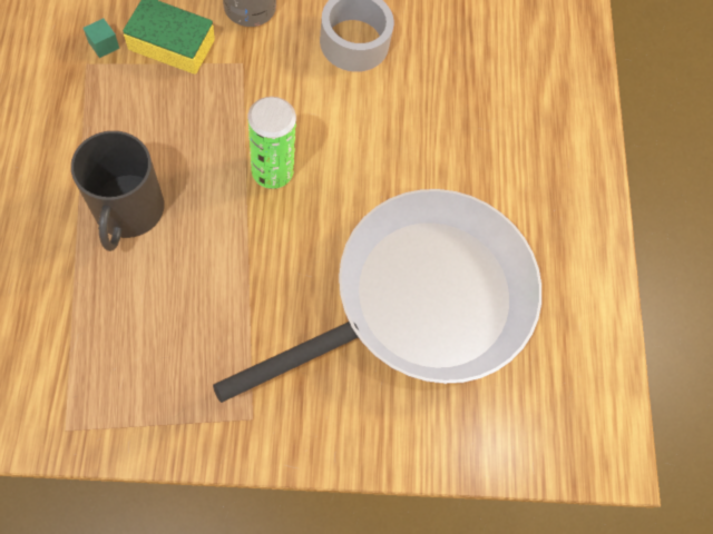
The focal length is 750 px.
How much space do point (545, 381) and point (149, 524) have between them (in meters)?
1.025

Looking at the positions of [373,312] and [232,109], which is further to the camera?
[232,109]

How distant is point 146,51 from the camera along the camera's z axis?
0.983m

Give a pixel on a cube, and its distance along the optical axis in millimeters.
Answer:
[101,38], 967 millimeters

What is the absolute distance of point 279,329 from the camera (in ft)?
2.906

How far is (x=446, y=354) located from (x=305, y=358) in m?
0.175

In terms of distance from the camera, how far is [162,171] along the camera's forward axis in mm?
939

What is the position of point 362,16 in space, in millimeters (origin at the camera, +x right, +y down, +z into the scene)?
(8, -348, 1044)

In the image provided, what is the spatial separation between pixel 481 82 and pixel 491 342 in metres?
0.370

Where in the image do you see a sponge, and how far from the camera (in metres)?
(169,35), 0.965 metres

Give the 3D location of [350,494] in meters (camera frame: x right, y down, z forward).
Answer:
(-0.013, 0.494, 1.635)

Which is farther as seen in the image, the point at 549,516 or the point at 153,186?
the point at 549,516

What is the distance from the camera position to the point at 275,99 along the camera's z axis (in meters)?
0.840

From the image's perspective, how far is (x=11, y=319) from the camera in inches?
33.81

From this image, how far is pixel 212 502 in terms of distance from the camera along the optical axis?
160.1 centimetres

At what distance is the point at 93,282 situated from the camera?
881 mm

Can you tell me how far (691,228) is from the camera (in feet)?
6.408

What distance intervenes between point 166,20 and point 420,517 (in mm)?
1152

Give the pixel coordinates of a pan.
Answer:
(426, 293)

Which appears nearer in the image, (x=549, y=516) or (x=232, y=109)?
(x=232, y=109)
